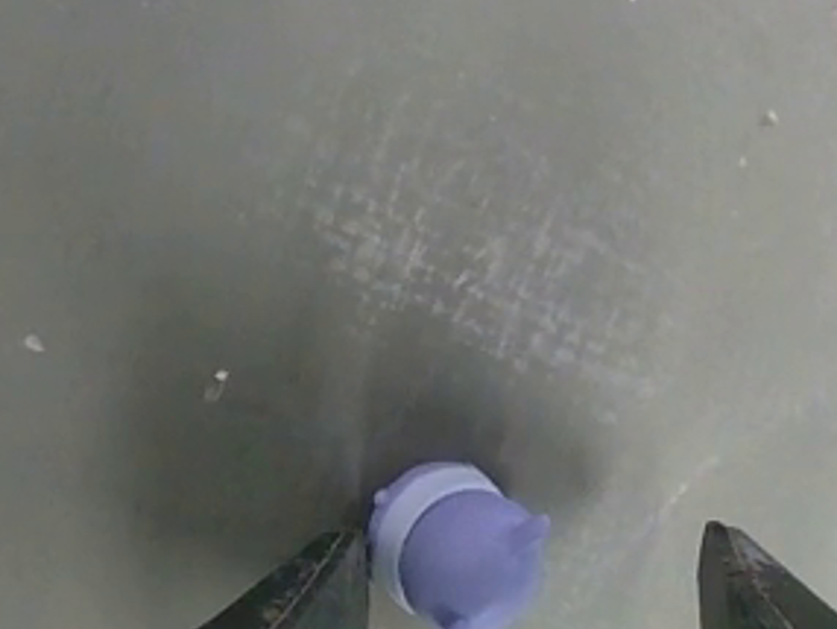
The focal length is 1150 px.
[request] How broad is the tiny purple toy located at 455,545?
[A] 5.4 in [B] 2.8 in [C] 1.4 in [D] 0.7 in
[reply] [D]
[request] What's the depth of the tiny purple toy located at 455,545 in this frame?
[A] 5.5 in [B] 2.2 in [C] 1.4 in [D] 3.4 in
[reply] [A]
